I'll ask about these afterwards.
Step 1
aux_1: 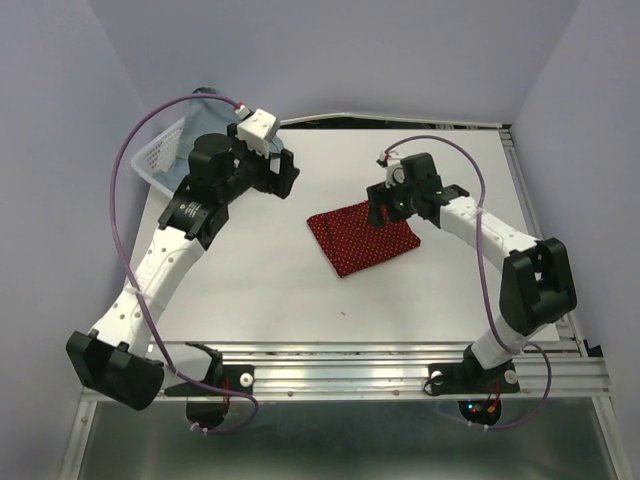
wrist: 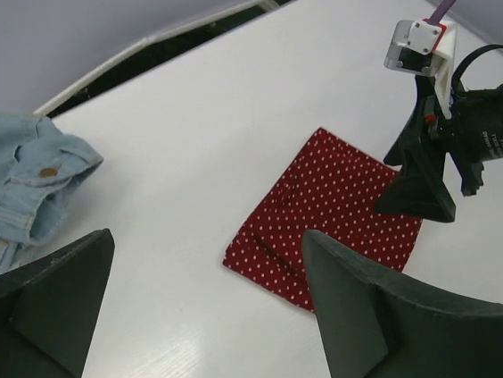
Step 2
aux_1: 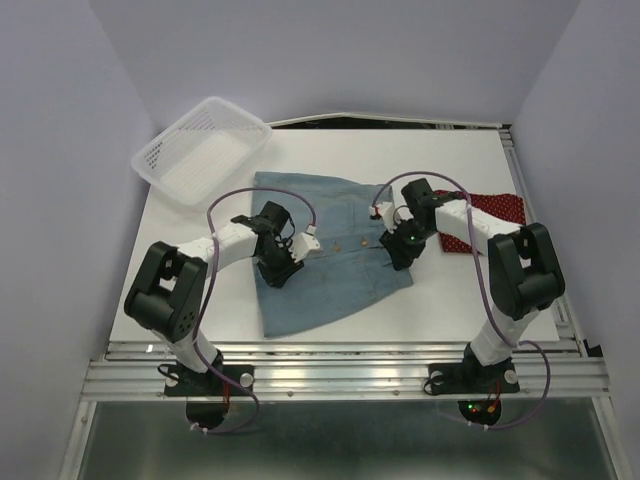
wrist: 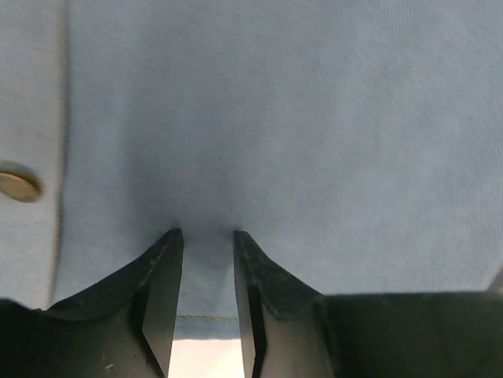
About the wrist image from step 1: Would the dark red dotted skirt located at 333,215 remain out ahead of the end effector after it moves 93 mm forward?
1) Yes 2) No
1) Yes
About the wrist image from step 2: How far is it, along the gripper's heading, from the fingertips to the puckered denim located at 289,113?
20 mm
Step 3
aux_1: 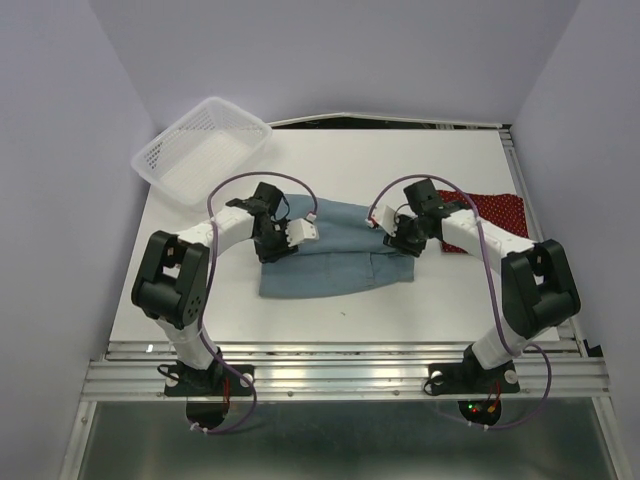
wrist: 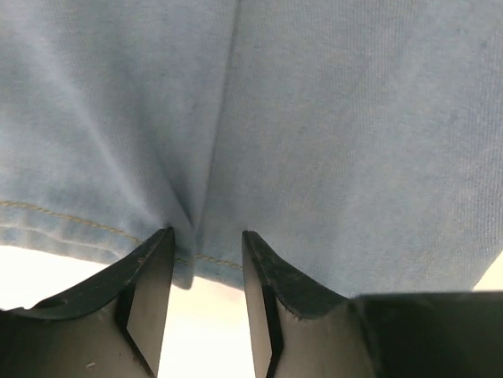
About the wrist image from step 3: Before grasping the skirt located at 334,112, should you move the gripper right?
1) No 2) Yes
2) Yes
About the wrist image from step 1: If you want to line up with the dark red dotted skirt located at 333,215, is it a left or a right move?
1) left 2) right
2) right
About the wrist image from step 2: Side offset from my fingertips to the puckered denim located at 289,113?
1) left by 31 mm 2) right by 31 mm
2) right by 31 mm
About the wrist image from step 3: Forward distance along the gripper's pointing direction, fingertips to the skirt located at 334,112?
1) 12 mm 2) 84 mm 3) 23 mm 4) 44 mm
3) 23 mm
